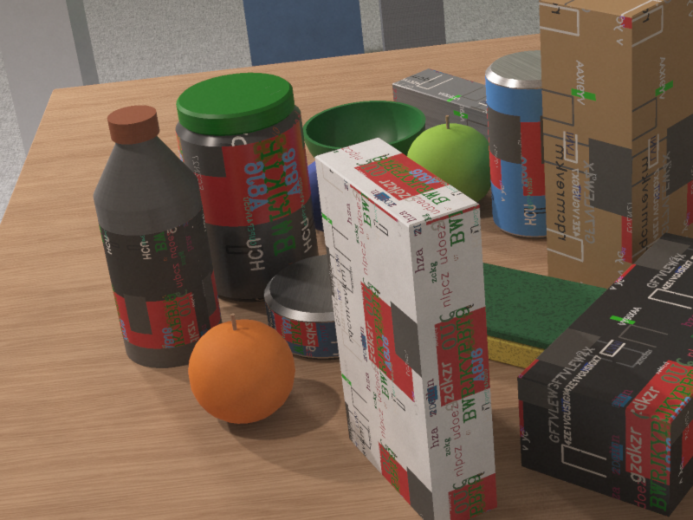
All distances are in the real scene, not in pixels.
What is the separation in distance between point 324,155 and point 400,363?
113mm

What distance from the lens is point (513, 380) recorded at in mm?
803

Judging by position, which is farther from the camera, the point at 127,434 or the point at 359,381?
the point at 127,434

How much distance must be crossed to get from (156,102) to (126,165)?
1.592 ft

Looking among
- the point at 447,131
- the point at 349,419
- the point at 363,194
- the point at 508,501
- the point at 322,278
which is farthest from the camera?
the point at 447,131

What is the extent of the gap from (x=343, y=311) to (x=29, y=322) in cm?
30.6

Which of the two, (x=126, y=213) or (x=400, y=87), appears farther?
(x=400, y=87)

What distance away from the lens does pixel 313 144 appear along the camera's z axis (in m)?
1.052

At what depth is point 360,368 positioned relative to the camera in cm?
71.4

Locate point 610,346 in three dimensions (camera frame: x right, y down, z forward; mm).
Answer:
(142, 46, 715)

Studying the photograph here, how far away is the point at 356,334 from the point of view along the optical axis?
0.704 m

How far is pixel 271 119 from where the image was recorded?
861 mm

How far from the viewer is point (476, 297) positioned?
63.6 cm

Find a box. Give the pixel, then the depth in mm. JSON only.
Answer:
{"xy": [411, 327], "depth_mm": 634}

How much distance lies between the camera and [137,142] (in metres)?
0.799

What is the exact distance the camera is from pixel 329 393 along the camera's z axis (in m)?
0.810

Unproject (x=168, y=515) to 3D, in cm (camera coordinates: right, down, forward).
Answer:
(-9.7, 13.9, 72.2)

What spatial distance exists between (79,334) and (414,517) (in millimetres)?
309
